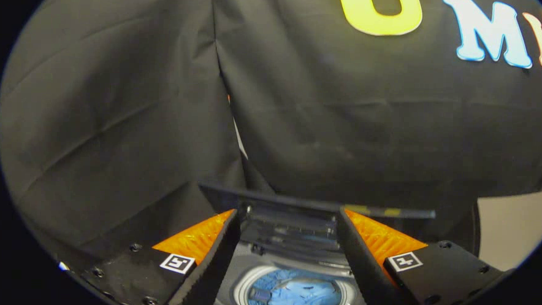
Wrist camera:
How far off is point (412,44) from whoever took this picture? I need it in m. 0.451 metres
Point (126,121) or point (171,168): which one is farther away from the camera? Point (171,168)
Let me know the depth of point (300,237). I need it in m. 0.293 metres
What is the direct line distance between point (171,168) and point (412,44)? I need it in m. 0.990 metres
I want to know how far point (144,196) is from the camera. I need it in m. 0.617 metres
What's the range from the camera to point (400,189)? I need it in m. 0.675 metres
